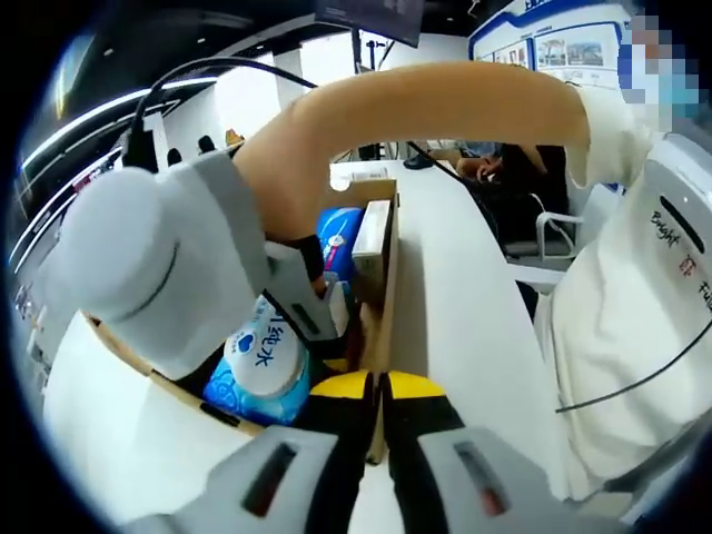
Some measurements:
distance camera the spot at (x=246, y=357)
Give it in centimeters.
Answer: 14.5 cm
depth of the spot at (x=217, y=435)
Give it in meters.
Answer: 0.140 m
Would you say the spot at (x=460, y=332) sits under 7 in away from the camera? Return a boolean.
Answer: false
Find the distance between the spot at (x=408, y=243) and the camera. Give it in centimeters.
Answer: 34.2 cm
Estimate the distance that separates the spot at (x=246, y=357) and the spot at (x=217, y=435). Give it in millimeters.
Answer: 102 mm
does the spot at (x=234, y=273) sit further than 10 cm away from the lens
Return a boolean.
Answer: false
